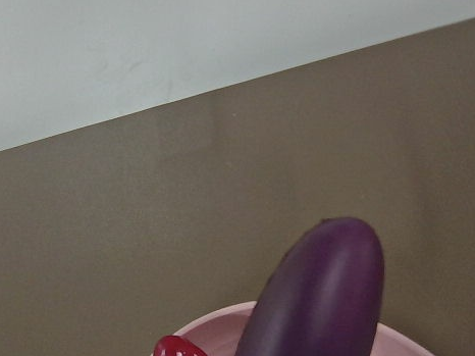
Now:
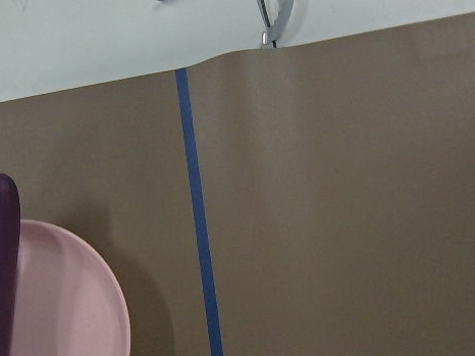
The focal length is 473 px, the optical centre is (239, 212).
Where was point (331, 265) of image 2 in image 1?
out of view
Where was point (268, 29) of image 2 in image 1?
out of view
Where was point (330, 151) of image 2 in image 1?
out of view
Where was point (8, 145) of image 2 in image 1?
[253, 155]
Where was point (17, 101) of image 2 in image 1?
[267, 80]
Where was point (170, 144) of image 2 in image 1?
out of view
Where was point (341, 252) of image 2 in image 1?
out of view
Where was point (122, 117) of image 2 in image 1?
out of view
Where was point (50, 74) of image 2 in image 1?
[287, 46]
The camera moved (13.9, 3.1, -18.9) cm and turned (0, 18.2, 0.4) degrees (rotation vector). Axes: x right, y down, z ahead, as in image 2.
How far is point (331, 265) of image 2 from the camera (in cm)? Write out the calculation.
Match in image 1: out of view, so can't triangulate
Depth by eye ≈ 38.4 cm
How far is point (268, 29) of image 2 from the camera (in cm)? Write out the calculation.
Match in image 1: out of view, so can't triangulate
Depth by eye ≈ 51.7 cm
